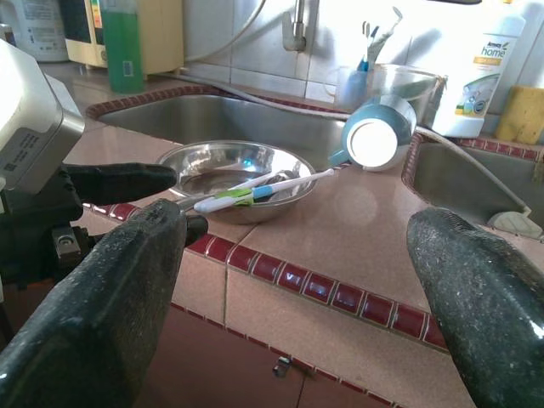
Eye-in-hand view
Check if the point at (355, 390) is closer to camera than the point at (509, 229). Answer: Yes
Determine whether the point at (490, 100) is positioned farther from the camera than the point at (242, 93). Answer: No
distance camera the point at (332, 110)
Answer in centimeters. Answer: 67.1
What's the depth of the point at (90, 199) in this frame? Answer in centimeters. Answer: 20.2
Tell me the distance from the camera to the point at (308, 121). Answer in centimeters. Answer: 67.4
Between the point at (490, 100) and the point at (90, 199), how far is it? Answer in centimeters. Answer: 60.7
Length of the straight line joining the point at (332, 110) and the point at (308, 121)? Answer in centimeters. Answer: 5.3
